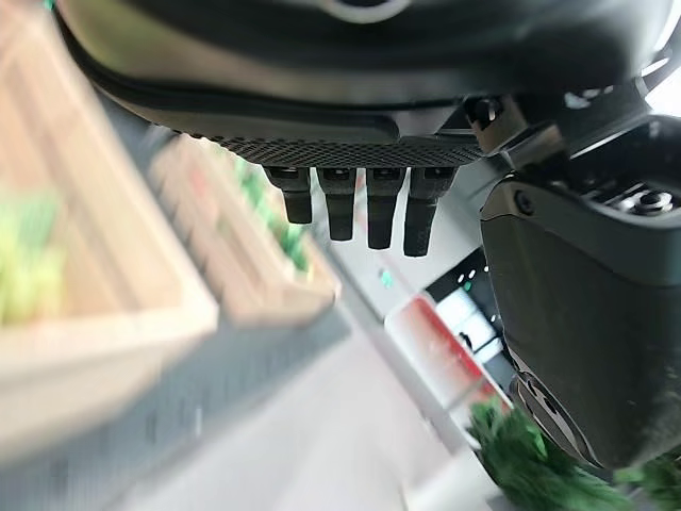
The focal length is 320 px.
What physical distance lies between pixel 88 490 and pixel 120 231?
0.746ft

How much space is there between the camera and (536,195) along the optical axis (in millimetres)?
61

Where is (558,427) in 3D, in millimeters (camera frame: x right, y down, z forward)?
(54, 43, 88)

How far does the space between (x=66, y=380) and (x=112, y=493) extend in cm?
10.7

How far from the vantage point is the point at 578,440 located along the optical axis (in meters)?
0.08

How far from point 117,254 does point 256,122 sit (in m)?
0.35

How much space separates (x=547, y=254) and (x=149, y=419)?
395 mm

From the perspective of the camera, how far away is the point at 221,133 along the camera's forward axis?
0.07m

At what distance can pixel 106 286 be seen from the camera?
0.32 m

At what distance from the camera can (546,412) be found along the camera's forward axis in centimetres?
8.9

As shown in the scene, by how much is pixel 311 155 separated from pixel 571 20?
0.06 m

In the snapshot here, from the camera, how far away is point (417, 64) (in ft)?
0.15

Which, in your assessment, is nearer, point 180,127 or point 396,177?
point 180,127

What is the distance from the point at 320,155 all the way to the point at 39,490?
1.012ft

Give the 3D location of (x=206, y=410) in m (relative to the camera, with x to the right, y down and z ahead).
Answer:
(-0.184, 0.177, 0.401)

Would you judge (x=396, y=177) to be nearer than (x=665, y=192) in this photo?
No

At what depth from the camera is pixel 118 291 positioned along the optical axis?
1.055ft

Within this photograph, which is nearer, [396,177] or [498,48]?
[498,48]

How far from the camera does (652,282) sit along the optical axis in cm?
5.1

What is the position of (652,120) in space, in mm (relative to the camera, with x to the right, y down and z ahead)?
(48, -24, 53)

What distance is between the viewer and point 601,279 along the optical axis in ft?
0.19

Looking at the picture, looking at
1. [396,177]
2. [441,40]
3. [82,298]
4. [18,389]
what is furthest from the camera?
[82,298]

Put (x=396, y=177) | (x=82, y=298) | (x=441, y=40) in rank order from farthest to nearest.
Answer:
(x=82, y=298)
(x=396, y=177)
(x=441, y=40)
